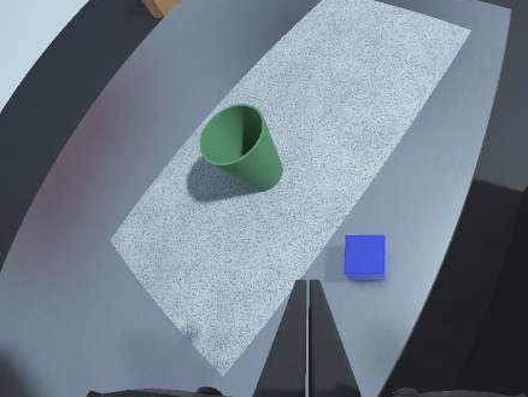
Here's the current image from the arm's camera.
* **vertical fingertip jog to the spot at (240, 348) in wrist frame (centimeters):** down by 24.4
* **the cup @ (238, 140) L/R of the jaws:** left
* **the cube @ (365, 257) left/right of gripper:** right
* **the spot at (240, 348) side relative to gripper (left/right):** left
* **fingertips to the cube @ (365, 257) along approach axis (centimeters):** 21.7
